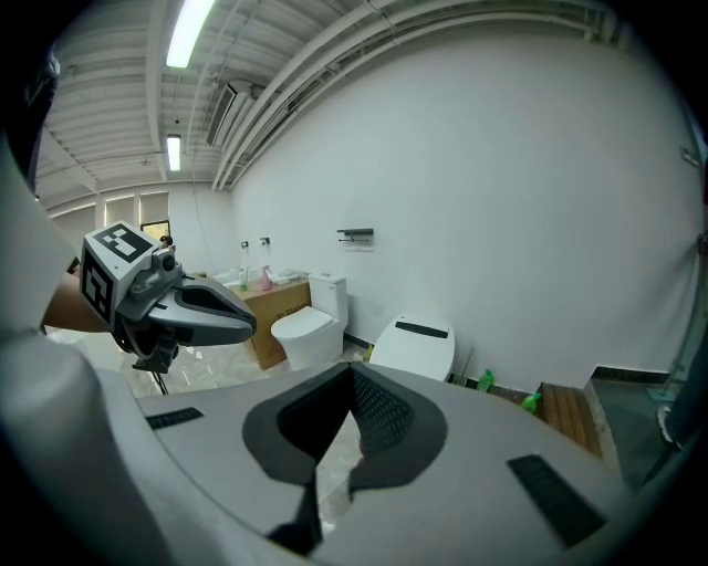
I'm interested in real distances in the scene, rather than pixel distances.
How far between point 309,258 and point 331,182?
83.7cm

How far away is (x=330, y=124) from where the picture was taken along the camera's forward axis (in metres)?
1.275

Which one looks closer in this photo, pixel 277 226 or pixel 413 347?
pixel 413 347

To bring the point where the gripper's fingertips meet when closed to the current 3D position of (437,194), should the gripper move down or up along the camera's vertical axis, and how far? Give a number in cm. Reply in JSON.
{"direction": "up", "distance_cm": 58.5}

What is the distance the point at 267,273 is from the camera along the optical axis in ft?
4.634

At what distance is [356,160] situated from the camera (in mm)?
1205

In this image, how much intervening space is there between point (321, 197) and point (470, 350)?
179.6cm

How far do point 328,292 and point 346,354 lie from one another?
0.639 m

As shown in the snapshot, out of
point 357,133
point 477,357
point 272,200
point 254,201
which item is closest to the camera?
point 477,357

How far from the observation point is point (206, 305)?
0.164m

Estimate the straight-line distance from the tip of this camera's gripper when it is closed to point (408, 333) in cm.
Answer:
92.3

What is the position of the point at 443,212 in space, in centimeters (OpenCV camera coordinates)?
(56.1, -41.2, 91.0)

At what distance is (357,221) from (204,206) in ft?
14.628

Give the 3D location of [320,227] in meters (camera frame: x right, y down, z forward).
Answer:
(-0.308, -0.538, 1.642)

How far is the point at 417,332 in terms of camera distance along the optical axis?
91.6cm

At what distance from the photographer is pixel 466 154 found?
727 mm

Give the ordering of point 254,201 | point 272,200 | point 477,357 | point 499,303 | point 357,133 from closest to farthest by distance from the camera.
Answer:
point 499,303, point 477,357, point 357,133, point 272,200, point 254,201

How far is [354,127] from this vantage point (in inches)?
44.60

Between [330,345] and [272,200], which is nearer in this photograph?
[330,345]

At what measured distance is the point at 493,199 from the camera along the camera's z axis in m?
0.705

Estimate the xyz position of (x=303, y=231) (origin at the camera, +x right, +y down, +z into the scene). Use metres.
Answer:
(-0.534, -0.555, 1.834)

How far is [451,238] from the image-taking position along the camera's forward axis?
2.984 ft

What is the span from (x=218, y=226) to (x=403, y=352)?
16.295 ft

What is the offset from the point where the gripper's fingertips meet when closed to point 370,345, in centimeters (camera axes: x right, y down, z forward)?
(19.0, 56.5, 142.6)

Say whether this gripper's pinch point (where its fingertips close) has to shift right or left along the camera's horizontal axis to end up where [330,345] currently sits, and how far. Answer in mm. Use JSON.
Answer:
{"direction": "left", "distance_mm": 165}

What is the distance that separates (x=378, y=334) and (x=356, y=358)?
30.6 cm

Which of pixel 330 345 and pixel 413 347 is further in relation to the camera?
pixel 330 345
